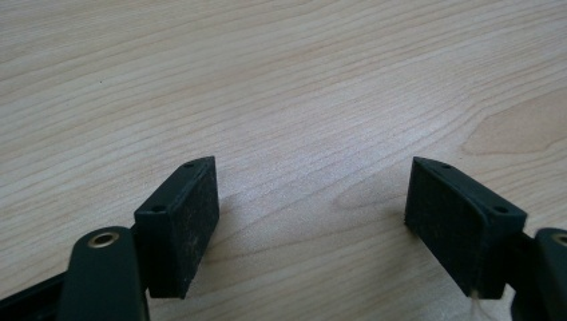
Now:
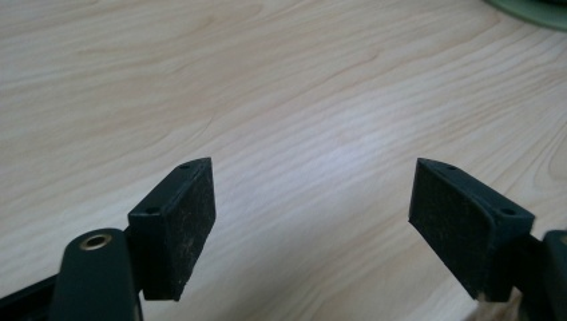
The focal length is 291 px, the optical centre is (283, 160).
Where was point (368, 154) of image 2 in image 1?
[513, 14]
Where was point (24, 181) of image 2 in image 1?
[185, 14]
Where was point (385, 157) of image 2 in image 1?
[533, 16]
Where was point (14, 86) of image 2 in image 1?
out of view
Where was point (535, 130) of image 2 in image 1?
out of view
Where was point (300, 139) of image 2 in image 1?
[439, 0]
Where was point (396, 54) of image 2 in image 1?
out of view
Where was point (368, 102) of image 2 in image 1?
out of view
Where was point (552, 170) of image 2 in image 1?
out of view
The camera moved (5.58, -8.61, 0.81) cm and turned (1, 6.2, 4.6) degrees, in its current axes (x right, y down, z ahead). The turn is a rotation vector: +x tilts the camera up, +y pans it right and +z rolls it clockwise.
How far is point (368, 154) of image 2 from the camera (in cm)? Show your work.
Same point in image 1: (513, 14)
Lens distortion: small
Corrected for the turn = (513, 14) rotated by (-1, -6.2, -4.6) degrees = (453, 15)
Parallax in y = 15 − 154 = -139 px
Pixels from centre = 15 − 160 = -145 px
Depth = (focal length × move down − pixels from centre × move ahead) ÷ parallax = (291 × (-8.61) − (-145) × 0.81) ÷ (-139) = (-2505.51 − (-117.45)) ÷ (-139) = -2388.06 ÷ (-139) = 17.2 cm
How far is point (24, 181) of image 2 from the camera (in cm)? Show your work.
Same point in image 1: (185, 14)
Lens distortion: small
Corrected for the turn = (185, 14) rotated by (-1, -6.2, -4.6) degrees = (138, 24)
Parallax in y = 24 − 181 = -157 px
Pixels from centre = 24 − 160 = -136 px
Depth = (focal length × move down − pixels from centre × move ahead) ÷ parallax = (291 × (-8.61) − (-136) × 0.81) ÷ (-157) = (-2505.51 − (-110.16)) ÷ (-157) = -2395.35 ÷ (-157) = 15.3 cm
